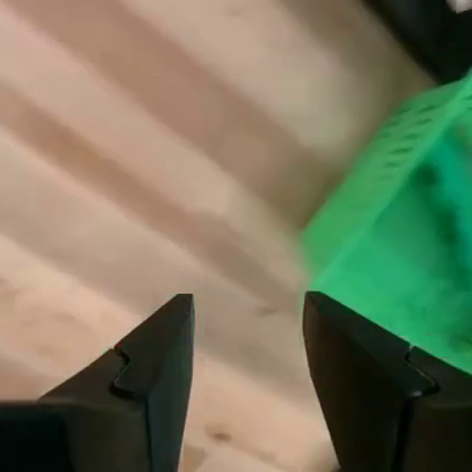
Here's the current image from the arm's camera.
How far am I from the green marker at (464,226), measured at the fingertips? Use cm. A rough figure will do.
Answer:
Roughly 17cm.
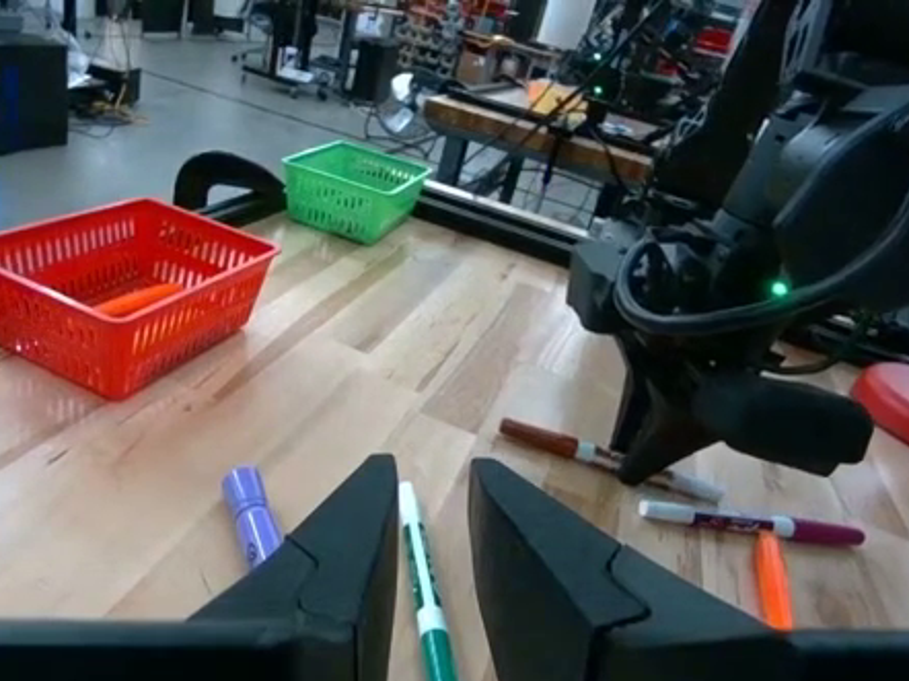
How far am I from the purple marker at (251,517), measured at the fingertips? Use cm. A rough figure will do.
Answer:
Roughly 19cm.
